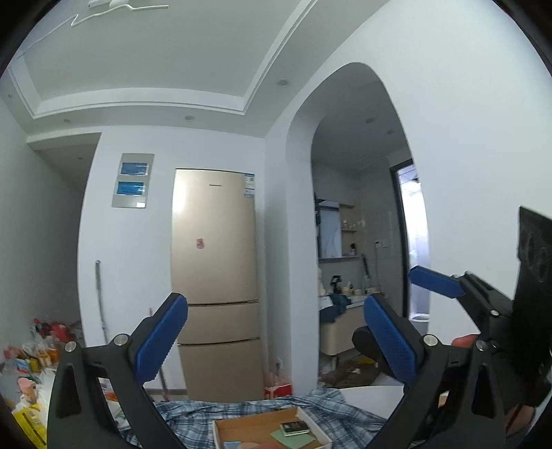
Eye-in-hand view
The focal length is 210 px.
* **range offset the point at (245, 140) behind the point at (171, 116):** 0.43 metres
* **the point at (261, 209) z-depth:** 1.93 metres
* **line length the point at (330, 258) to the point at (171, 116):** 2.04 metres
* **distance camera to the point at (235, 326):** 1.17 metres
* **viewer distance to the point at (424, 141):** 0.55 metres
